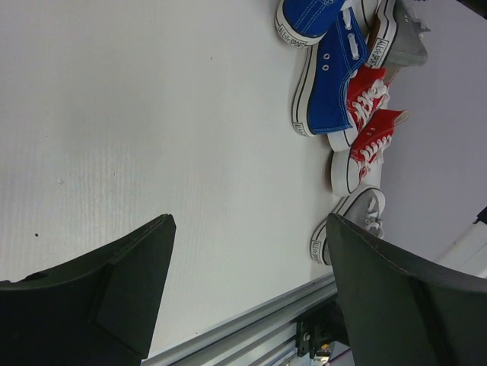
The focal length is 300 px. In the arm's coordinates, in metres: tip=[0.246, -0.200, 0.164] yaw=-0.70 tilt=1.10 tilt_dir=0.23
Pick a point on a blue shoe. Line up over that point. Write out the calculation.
Blue shoe: pixel (320, 113)
Where the gripper would land: (115, 199)
Error right in the picture ≈ 0.259 m
Error up in the picture ≈ 0.094 m
Picture right, in the arm's axes = (cos(yaw), sin(yaw)) = (cos(-0.70), sin(-0.70)) = (0.765, -0.644)
Picture up, in the arm's axes = (-sin(yaw), cos(yaw)) = (0.644, 0.765)
Move = error right × picture right + error up × picture up = 0.259 × (0.765, -0.644) + 0.094 × (0.644, 0.765) = (0.259, -0.095) m
New position = tip + move = (0.246, -0.200) + (0.259, -0.095) = (0.505, -0.295) m
Length of the move = √(0.259² + (-0.095)²) = 0.276 m
Lined up before the move (within 0.02 m)? 0.276 ≥ 0.02, so no
